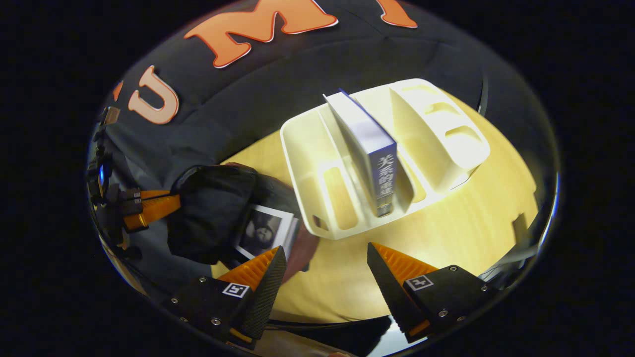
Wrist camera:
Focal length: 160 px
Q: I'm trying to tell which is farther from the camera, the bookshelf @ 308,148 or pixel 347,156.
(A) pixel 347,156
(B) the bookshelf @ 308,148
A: A
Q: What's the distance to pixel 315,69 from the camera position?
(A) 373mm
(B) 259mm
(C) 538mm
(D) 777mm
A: A
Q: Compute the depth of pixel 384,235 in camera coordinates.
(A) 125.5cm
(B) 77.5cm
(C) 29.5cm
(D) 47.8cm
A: C
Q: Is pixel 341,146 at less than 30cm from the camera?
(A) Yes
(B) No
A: B
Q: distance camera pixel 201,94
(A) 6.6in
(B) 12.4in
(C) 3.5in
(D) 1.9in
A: B
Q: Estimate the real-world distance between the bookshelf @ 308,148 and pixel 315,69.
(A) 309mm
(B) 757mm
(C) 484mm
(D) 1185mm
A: A
